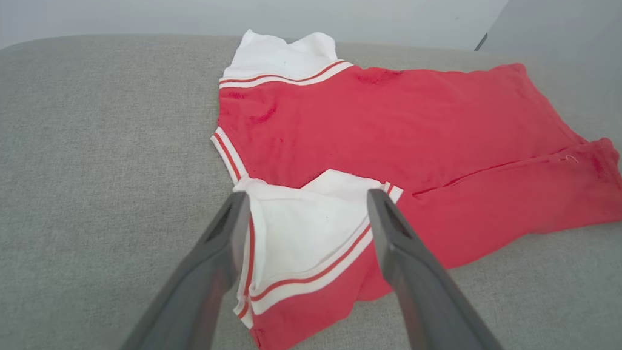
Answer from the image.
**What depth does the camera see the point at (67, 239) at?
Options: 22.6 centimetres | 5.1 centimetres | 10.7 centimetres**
22.6 centimetres

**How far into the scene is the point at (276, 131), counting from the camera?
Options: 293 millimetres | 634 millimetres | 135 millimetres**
293 millimetres

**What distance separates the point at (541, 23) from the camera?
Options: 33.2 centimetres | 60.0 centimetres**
60.0 centimetres

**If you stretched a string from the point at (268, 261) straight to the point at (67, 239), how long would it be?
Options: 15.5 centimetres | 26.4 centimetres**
15.5 centimetres

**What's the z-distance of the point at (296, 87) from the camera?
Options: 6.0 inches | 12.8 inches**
12.8 inches

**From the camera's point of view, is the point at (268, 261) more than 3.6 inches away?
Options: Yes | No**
Yes

